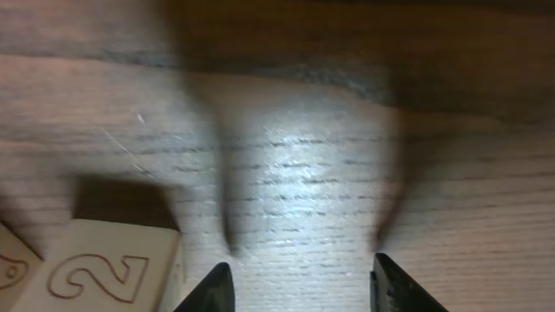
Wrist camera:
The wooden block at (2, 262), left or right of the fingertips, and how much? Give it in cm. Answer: left: 7.8
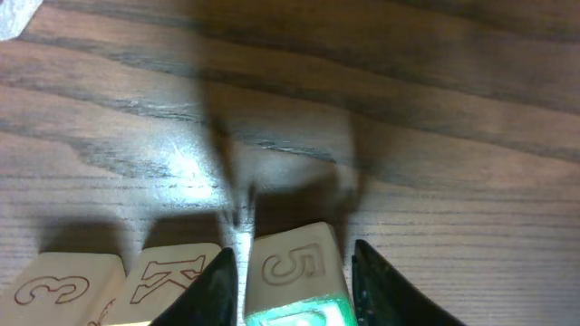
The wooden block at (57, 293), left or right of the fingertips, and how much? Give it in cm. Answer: left: 7.2
